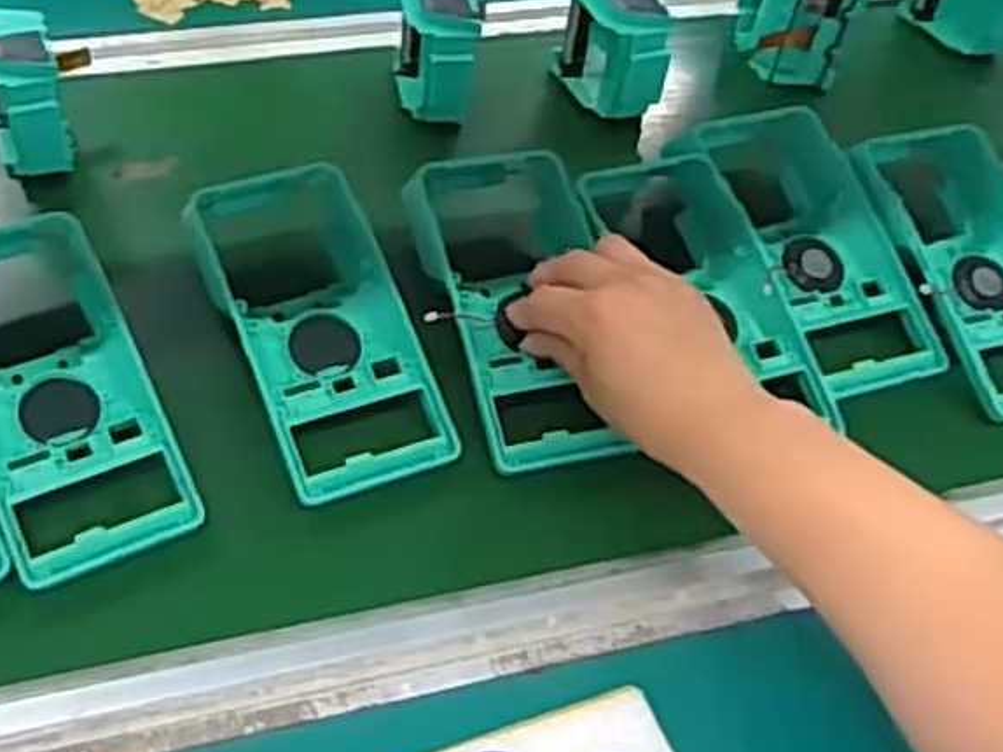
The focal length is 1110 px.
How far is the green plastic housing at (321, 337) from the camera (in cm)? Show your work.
Opposite edges: (254, 176), (387, 487)
True span ~ 16.5 cm
Apparent span = sqrt((387 - 254)**2 + (487 - 176)**2) = 338 px
Distance = focal length * true span / apparent span = 1110 * 16.5 / 338 = 54.2 cm
